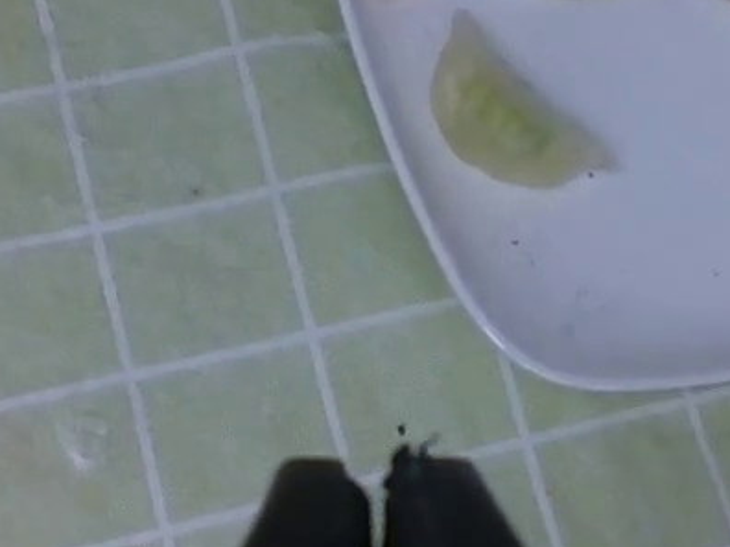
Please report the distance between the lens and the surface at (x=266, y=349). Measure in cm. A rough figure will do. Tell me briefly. About 42 cm.
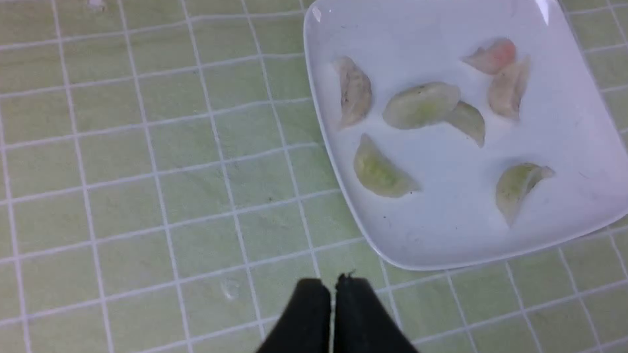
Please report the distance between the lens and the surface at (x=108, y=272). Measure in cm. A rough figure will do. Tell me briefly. About 40 cm.
